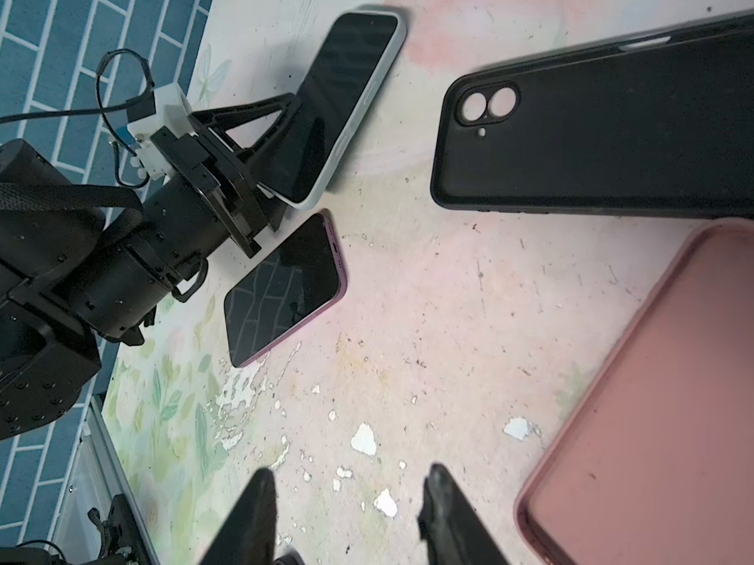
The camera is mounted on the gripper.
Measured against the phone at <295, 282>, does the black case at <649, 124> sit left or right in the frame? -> right
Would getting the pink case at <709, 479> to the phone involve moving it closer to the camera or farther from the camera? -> farther
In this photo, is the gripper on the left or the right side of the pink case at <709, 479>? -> left
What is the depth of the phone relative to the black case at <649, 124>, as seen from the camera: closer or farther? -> farther
